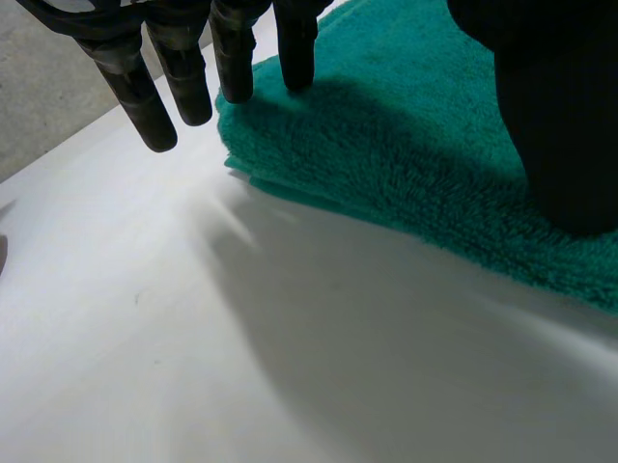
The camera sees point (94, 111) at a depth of 0.592 meters.
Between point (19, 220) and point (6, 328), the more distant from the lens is point (19, 220).
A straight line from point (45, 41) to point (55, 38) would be 0.014 meters long.
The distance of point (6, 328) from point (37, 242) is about 0.094 meters.
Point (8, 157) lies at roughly 0.562 meters from the camera.
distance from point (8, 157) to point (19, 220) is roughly 0.277 meters
